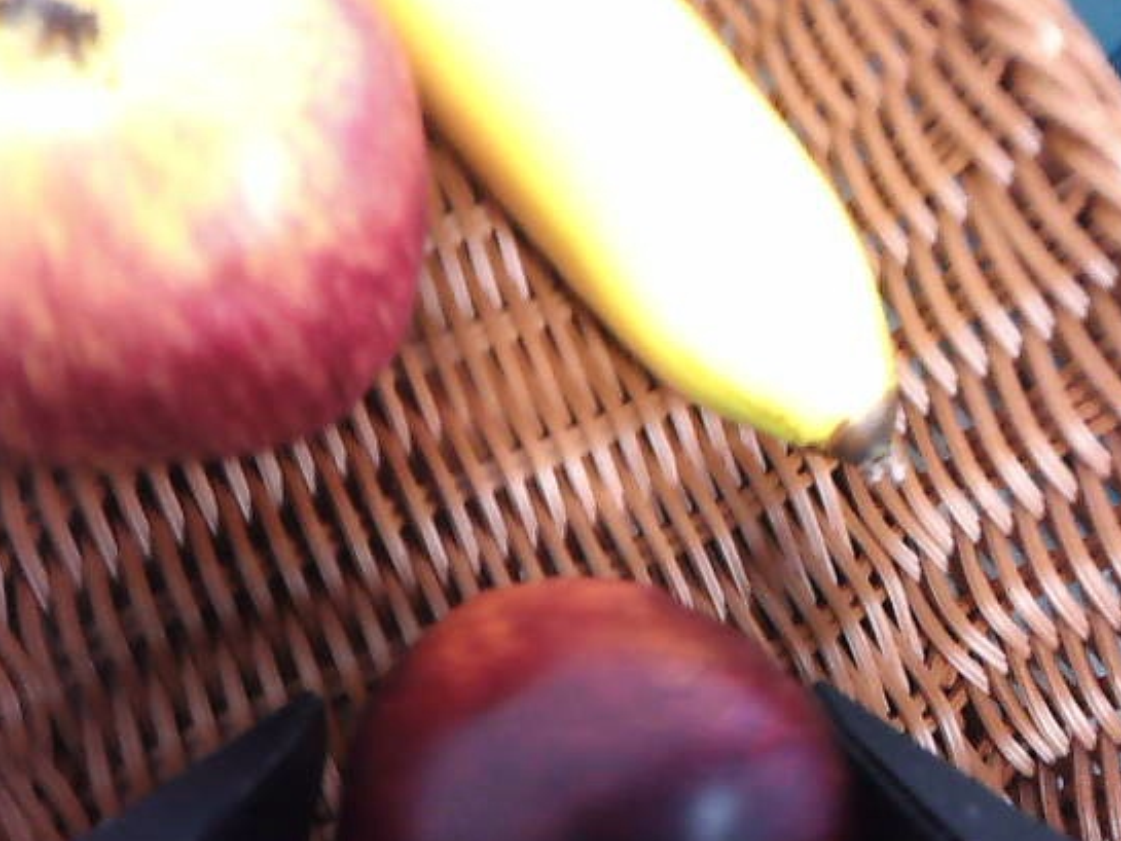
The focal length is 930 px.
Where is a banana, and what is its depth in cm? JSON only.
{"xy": [677, 200], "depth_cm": 12.4}
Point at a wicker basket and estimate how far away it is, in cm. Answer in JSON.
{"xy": [1047, 408], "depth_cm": 13.1}
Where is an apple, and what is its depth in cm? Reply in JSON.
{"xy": [142, 221], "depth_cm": 8.9}
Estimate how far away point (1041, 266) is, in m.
0.126
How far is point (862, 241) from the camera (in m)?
0.146
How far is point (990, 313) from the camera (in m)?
0.133
